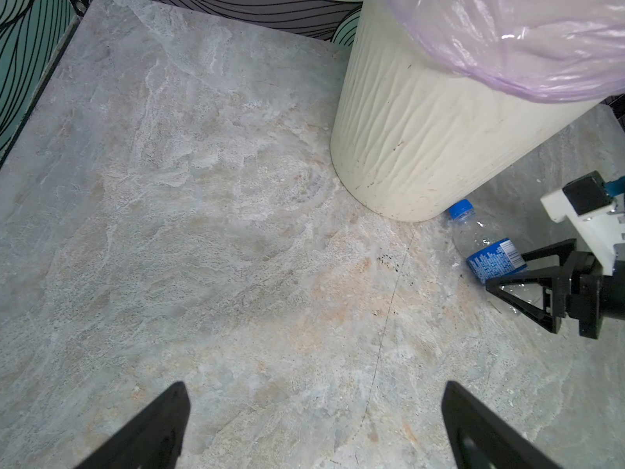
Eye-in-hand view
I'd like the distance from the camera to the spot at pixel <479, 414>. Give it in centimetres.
Its depth is about 7.4 centimetres.

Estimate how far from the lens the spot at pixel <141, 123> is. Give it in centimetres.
Close to 36.8 centimetres.

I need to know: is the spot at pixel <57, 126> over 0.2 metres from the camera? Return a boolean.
true

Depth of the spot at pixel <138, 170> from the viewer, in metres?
Around 0.341 metres.

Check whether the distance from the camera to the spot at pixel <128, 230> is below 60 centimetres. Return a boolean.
true

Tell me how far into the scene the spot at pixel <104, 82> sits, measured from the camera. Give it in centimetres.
Roughly 38.3 centimetres.

